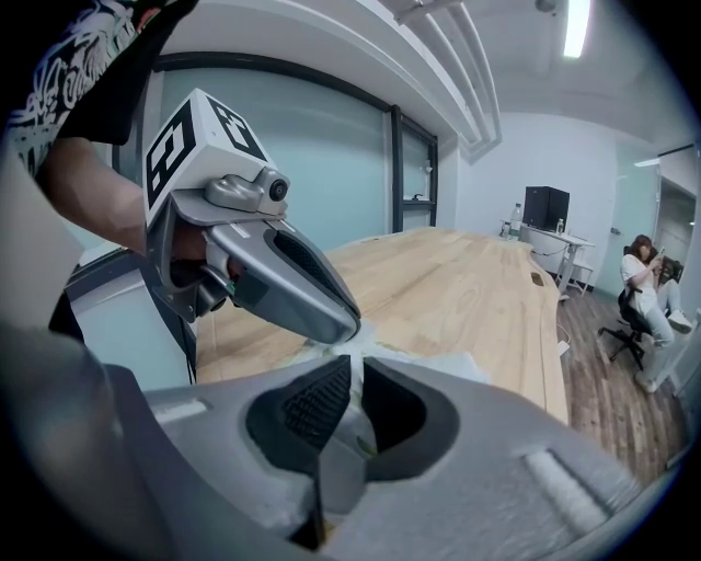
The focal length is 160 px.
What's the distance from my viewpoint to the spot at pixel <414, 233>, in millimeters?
about 934 mm
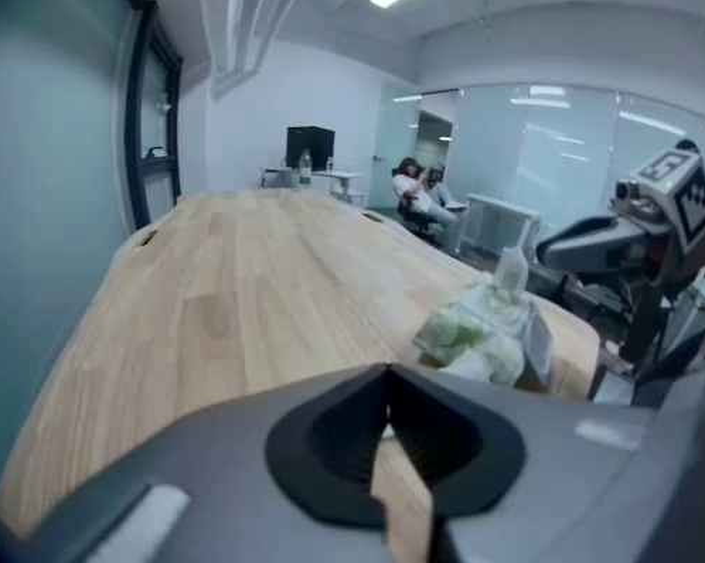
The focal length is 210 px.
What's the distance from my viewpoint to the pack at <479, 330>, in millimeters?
about 178 mm
